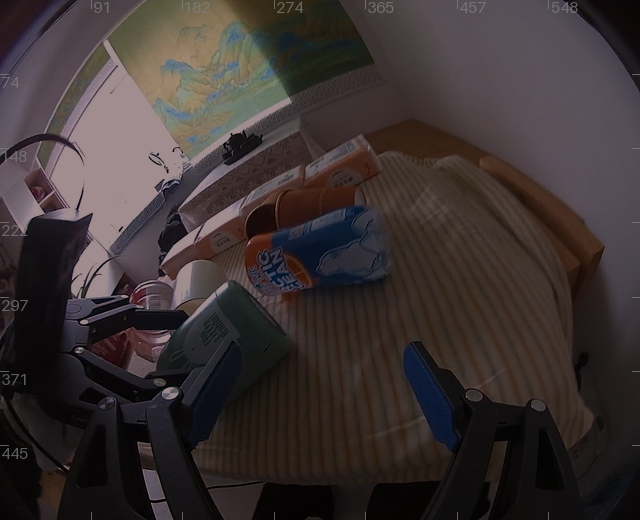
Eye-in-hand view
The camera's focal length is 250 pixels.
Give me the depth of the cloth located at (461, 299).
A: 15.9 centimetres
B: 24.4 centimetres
A: 15.9 centimetres
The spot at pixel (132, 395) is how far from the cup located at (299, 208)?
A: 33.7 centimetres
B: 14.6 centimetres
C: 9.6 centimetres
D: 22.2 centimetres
D: 22.2 centimetres
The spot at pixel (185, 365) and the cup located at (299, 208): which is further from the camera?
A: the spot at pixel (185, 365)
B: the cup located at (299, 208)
B: the cup located at (299, 208)
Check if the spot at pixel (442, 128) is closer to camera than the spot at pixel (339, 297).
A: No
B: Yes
A: No
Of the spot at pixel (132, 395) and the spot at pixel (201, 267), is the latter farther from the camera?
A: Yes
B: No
A: Yes
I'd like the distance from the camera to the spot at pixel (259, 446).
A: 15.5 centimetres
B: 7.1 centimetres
A: 15.5 centimetres
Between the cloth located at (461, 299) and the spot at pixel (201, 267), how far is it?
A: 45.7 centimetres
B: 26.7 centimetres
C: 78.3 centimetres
B: 26.7 centimetres
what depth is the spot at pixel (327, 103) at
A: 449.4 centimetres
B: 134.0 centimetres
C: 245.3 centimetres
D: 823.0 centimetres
B: 134.0 centimetres
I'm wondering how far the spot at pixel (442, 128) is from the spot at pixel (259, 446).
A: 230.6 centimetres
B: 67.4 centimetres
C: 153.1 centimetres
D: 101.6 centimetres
C: 153.1 centimetres
